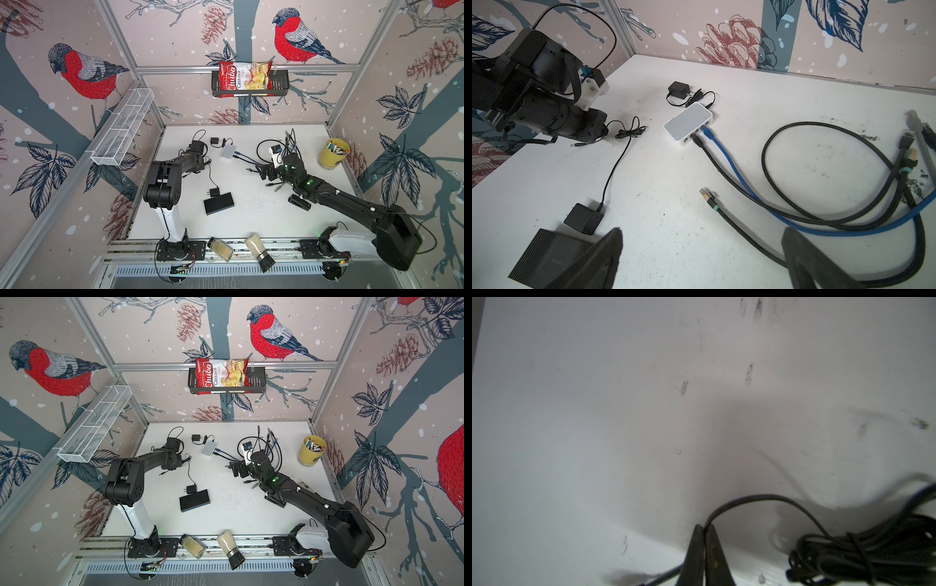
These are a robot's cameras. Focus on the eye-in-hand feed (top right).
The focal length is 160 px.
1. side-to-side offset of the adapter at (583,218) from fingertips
Left 203 millimetres
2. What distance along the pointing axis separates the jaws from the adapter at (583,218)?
Roughly 135 millimetres
